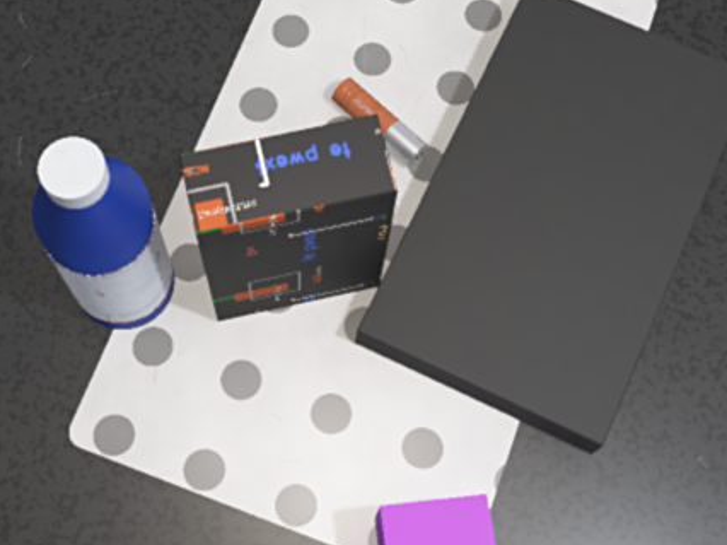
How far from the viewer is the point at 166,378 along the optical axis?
2.238 ft

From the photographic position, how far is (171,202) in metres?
0.716

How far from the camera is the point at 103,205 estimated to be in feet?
1.824

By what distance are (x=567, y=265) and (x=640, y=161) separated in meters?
0.081

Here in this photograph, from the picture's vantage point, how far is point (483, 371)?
0.663 meters

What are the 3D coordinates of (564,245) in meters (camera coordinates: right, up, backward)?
(0.115, 0.016, -0.689)

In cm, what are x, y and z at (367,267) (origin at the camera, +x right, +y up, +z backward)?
(0.2, 0.3, -66.3)

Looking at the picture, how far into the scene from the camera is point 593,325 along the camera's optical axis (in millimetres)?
674

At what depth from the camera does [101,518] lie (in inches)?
25.82

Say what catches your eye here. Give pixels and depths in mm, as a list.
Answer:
- battery (393, 127): 718 mm
- box (292, 216): 560 mm
- bottle (103, 234): 566 mm

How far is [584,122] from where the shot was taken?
2.342ft

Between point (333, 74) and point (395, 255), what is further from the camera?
point (333, 74)

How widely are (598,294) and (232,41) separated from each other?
27.8 cm

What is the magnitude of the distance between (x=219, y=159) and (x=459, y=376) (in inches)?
7.57

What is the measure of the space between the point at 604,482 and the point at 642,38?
270 millimetres

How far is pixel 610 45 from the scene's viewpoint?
2.398 feet
